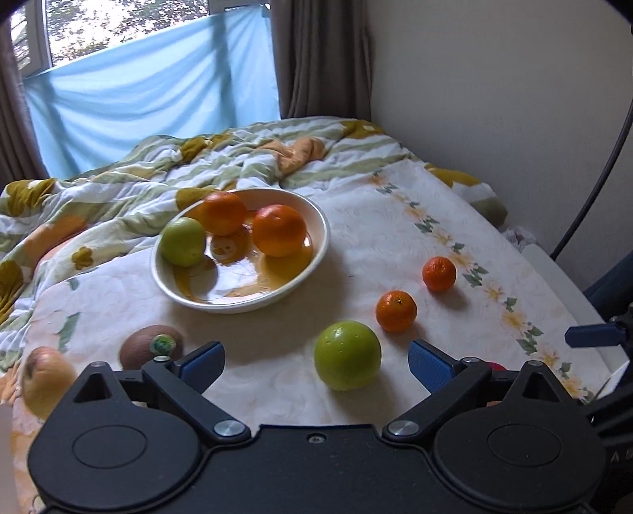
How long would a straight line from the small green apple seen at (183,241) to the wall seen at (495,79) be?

Around 91.4 centimeters.

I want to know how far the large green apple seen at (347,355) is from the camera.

Around 19.8 centimeters.

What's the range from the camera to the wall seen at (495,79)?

Roughly 60.3 centimeters.

